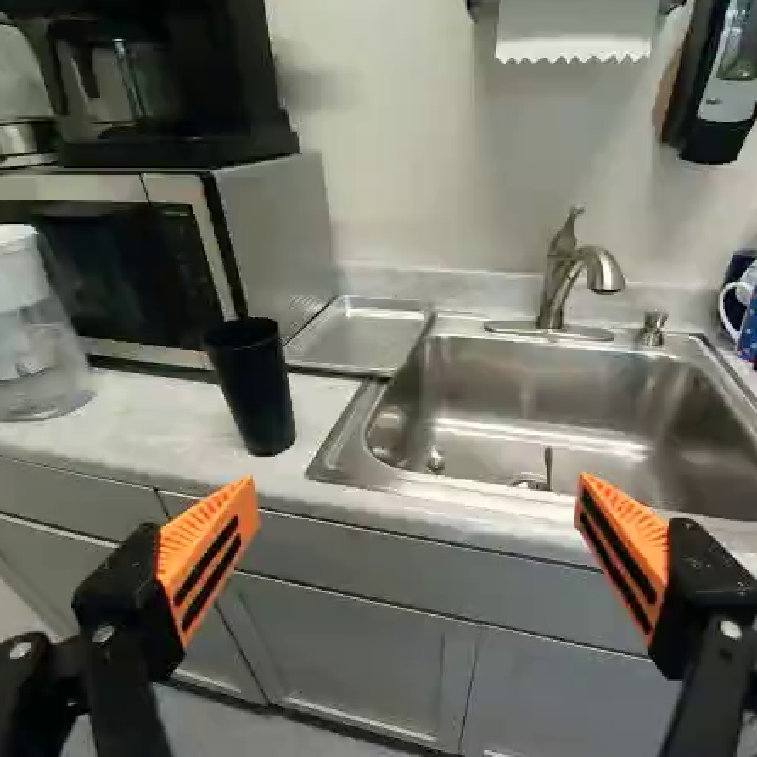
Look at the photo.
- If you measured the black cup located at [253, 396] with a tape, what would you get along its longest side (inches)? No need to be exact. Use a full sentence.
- The physical length of the black cup located at [253, 396] comes to roughly 7 inches.
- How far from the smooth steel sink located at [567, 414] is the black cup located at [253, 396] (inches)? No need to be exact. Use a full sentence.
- The distance of the black cup located at [253, 396] from the smooth steel sink located at [567, 414] is about 25 inches.
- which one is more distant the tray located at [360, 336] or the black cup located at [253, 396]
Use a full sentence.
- Seen from the camera, of the tray located at [360, 336] and the black cup located at [253, 396] the further one is the tray.
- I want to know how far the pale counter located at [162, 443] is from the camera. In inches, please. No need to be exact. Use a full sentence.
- In camera coordinates, the pale counter located at [162, 443] has a depth of 22 inches.
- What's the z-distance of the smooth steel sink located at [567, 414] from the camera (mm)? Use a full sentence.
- Along the camera's viewing axis, the smooth steel sink located at [567, 414] is 868 millimetres out.
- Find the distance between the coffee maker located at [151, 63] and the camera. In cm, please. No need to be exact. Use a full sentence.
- Measured from the camera, the coffee maker located at [151, 63] is 57 centimetres away.
